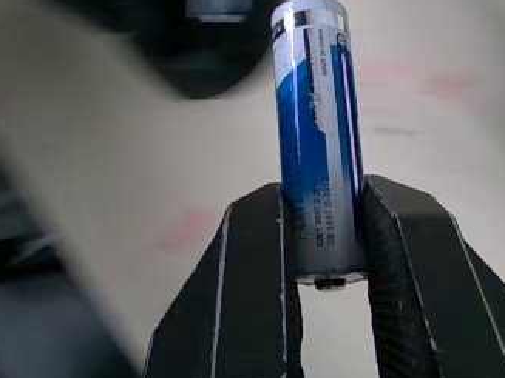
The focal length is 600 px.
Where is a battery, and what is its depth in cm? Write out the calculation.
Position in the image: (314, 138)
Edges: (280, 139), (358, 134)
Apparent size = sqrt((358 - 280)^2 + (139 - 134)^2) = 78 px
Real size: about 1.3 cm
Distance from the camera = focal length * real size / apparent size = 600 * 1.3 / 78 = 10.0 cm
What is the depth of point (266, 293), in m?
0.067
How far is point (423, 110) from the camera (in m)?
0.198
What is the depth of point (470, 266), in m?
0.069
